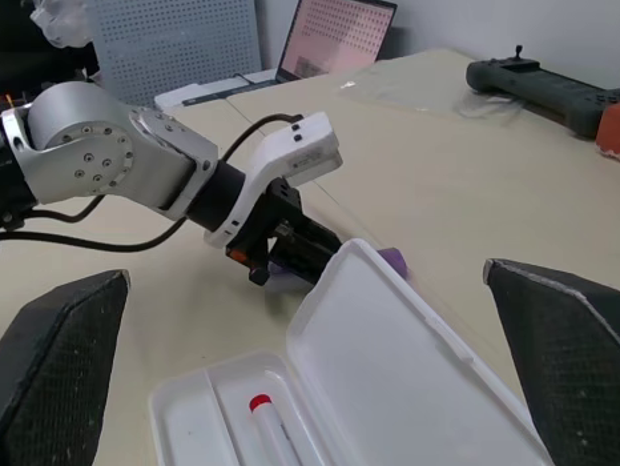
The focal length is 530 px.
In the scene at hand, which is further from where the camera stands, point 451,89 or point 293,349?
point 451,89

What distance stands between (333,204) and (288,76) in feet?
2.404

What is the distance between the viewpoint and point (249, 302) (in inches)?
15.66

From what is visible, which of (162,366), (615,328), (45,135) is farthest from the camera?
(162,366)

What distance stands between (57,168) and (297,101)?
0.493 m

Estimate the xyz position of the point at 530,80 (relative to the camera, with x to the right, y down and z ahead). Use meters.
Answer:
(0.269, -0.187, 0.666)

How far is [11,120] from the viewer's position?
0.277 metres

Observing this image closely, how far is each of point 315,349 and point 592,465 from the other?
266 mm

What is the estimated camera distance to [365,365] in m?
0.296

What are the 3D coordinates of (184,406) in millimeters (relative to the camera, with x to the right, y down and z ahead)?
(-78, 107, 318)

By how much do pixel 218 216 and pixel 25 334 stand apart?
0.932 ft

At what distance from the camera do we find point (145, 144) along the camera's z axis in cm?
30.6

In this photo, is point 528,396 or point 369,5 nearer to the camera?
point 528,396

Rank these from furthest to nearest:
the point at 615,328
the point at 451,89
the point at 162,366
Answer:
1. the point at 451,89
2. the point at 162,366
3. the point at 615,328

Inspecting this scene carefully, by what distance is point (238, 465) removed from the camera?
0.285m

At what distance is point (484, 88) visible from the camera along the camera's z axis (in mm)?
716

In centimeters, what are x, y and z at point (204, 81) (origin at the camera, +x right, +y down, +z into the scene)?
(-28.9, -41.2, 140.5)

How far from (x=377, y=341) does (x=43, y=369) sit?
241 millimetres

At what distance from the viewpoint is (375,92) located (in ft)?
2.460

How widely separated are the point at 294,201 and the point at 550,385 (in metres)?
0.289

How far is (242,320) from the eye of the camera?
0.382 meters

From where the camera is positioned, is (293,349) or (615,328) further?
(293,349)

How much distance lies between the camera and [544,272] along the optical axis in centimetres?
9.3
